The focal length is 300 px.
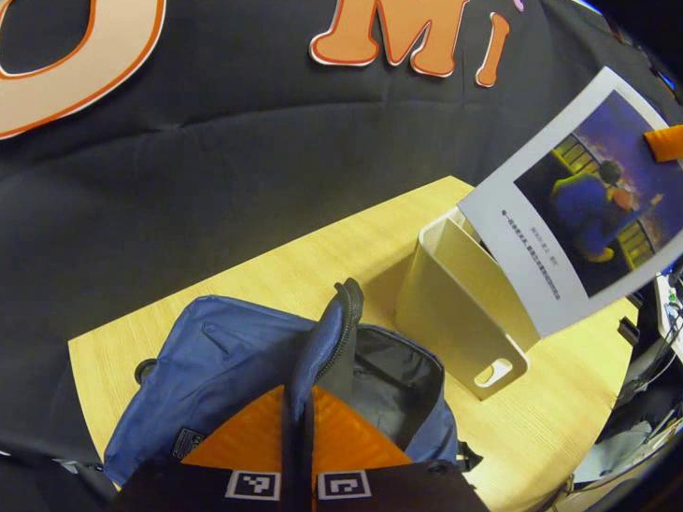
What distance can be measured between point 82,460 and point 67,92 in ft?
2.669

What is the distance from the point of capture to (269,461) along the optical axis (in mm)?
71

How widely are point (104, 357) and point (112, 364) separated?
0.023 metres

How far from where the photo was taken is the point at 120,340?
1.218 ft

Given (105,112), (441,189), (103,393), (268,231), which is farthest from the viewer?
(441,189)

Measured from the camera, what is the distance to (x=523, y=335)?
37.7 centimetres

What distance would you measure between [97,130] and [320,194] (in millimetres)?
394

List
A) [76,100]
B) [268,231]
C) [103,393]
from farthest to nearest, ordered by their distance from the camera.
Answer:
[268,231] > [103,393] > [76,100]

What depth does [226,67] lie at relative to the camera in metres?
0.244

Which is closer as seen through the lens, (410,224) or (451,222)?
(451,222)

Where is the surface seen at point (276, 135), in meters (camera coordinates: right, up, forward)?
(-0.082, 0.186, 0.368)

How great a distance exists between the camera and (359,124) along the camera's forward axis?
459mm

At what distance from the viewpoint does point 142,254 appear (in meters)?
0.349

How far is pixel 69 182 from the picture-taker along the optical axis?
207 mm

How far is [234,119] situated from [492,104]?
0.831 m

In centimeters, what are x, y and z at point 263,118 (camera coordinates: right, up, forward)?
(-9.0, 20.0, 33.2)

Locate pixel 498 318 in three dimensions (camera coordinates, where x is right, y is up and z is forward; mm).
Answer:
(250, -104, 414)

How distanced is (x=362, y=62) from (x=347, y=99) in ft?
0.241

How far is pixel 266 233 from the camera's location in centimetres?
52.0

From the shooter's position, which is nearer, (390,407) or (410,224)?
(390,407)

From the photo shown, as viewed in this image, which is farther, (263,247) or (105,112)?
(263,247)

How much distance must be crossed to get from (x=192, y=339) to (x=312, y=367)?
0.812ft

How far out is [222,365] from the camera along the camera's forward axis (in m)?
0.307
